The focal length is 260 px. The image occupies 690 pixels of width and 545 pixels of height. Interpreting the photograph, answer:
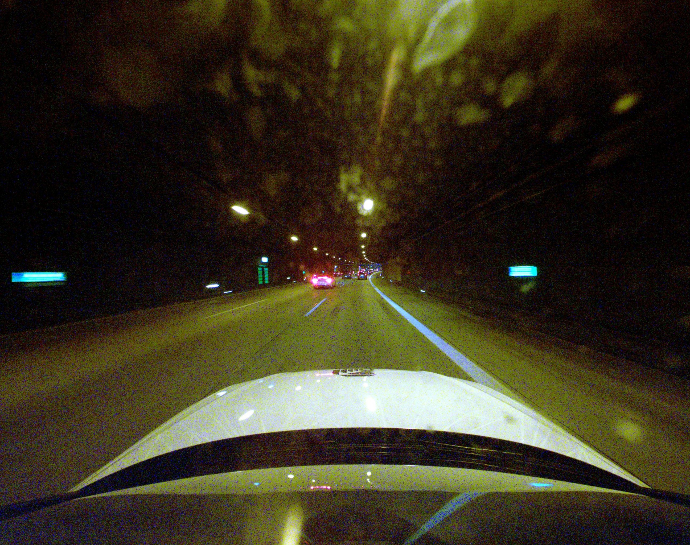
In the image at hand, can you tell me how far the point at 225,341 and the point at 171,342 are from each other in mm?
1165

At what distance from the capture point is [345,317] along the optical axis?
859cm

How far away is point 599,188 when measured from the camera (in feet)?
18.7

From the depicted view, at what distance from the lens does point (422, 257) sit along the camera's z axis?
2145cm

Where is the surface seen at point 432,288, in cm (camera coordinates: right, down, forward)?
(602, 129, 1881)

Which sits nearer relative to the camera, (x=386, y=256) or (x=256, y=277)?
(x=256, y=277)

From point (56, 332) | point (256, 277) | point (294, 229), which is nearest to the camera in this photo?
point (56, 332)

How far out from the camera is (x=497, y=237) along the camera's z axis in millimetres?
9881

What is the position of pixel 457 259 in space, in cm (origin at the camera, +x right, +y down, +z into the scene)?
(581, -62, 1396)

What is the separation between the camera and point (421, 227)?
1899 cm

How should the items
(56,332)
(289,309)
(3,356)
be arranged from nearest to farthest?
(3,356)
(56,332)
(289,309)

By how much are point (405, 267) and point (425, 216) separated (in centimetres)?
1234

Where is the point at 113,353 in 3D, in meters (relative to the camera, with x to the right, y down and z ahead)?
(-4.65, 1.60, 5.07)

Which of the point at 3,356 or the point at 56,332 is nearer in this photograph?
the point at 3,356

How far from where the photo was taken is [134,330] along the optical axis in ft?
23.0

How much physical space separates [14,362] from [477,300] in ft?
44.3

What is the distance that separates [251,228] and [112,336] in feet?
45.0

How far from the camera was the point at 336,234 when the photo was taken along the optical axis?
81.1ft

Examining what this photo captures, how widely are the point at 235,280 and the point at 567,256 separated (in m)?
22.4

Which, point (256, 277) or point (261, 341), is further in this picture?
point (256, 277)

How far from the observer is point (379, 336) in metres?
6.05

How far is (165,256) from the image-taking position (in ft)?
47.5

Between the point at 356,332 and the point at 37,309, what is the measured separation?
10721 millimetres
